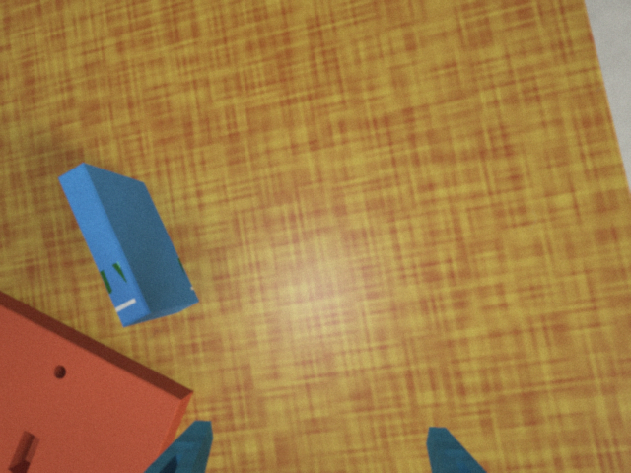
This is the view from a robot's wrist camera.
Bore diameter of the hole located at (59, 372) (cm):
0.6
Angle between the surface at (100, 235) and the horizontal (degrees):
0
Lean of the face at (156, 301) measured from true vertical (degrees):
0
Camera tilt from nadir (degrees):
9
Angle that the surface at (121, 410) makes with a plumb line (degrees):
90
